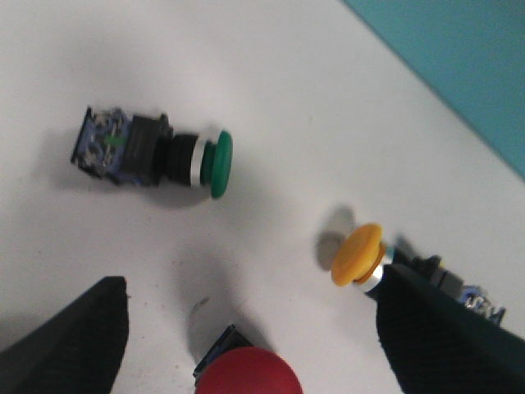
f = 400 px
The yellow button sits 0.197 meters from the camera.
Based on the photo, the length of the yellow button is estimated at 0.036 meters.
